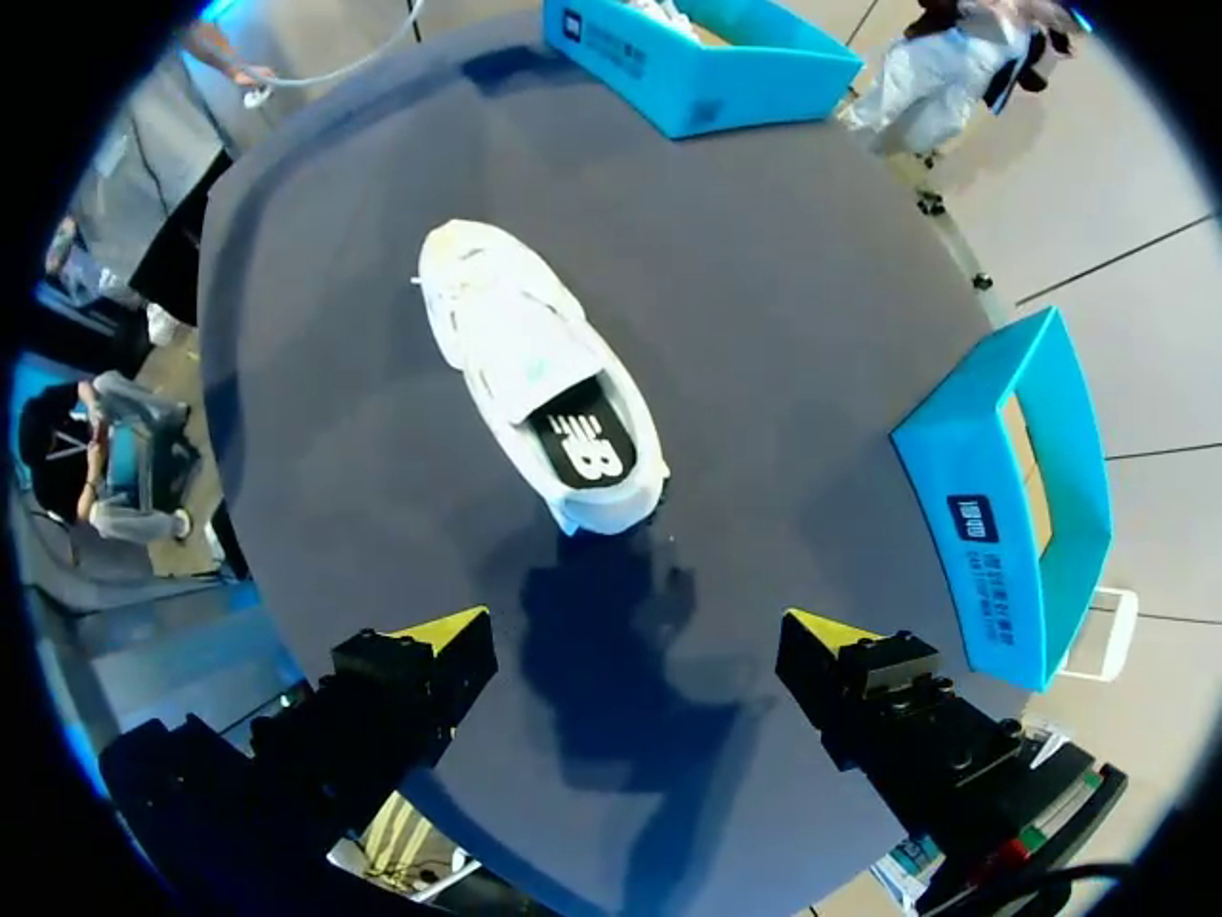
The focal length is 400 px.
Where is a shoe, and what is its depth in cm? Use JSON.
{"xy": [547, 371], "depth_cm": 22.1}
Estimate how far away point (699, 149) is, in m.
0.353
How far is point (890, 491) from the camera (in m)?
0.351
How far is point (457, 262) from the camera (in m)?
0.224
